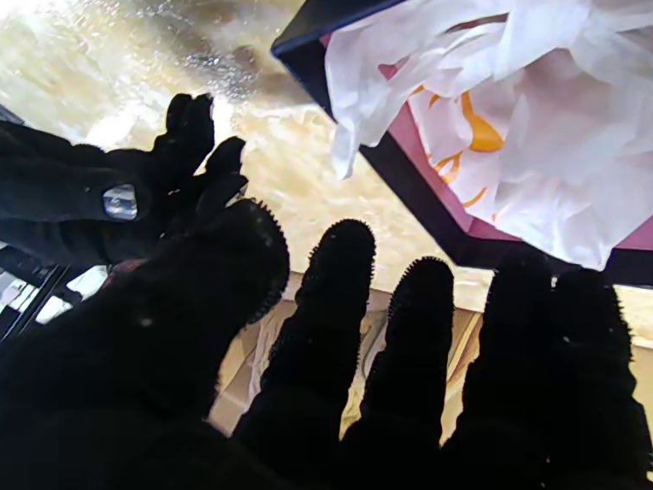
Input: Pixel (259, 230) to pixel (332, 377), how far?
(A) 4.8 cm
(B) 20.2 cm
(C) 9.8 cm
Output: (A) 4.8 cm
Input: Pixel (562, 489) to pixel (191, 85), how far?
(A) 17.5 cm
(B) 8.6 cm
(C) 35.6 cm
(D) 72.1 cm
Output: (C) 35.6 cm
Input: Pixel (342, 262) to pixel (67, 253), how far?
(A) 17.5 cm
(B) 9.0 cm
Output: (A) 17.5 cm
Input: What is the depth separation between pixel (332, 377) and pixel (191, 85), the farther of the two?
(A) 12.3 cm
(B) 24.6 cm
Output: (B) 24.6 cm
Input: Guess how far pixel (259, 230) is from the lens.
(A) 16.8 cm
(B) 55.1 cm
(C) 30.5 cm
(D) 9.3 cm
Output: (D) 9.3 cm
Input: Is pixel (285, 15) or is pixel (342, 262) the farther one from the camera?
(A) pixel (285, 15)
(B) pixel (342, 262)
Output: (A) pixel (285, 15)
